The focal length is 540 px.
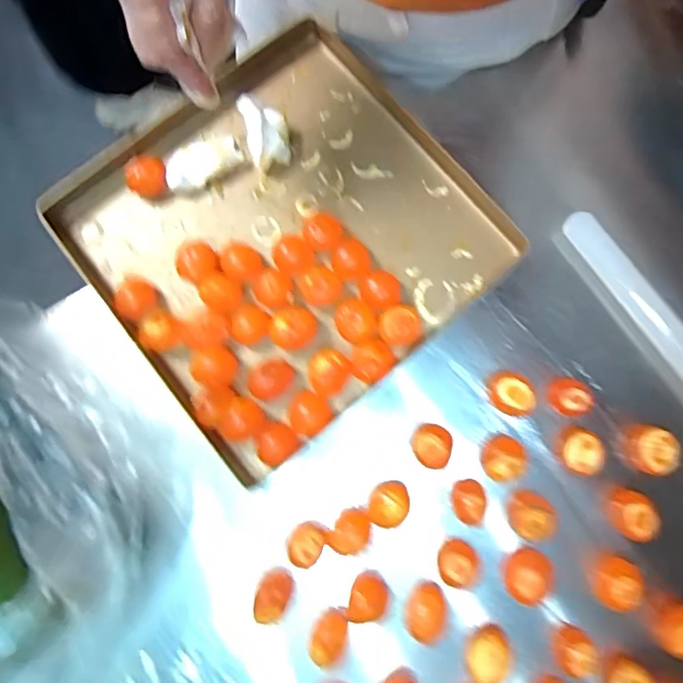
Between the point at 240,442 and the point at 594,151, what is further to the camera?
the point at 594,151

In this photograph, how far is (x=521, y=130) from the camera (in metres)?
0.933

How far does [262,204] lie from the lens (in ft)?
1.464

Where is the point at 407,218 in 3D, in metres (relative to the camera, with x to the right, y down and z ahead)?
(0.057, -0.108, 0.440)

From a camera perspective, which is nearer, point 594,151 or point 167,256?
point 167,256

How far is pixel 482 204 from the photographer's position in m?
0.433

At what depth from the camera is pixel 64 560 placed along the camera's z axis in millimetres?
347

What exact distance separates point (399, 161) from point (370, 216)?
5.6 centimetres

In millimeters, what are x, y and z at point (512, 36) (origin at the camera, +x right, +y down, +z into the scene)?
(143, -257, 408)

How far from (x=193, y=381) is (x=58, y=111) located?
164.1cm

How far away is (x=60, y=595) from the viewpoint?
341 millimetres

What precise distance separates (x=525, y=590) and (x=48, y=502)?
30.7 centimetres

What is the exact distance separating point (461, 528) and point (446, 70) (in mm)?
466

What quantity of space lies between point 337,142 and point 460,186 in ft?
0.373

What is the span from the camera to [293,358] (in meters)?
0.435

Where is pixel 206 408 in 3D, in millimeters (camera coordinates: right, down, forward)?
(-94, 42, 411)

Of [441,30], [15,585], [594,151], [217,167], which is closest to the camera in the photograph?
[15,585]

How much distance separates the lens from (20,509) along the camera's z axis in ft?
1.134

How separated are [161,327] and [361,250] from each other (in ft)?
0.533

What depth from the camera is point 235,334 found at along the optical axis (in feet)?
1.391

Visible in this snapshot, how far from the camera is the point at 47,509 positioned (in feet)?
1.153

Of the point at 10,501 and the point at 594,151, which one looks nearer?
the point at 10,501

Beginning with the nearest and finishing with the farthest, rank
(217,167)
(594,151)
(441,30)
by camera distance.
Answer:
(441,30) → (217,167) → (594,151)
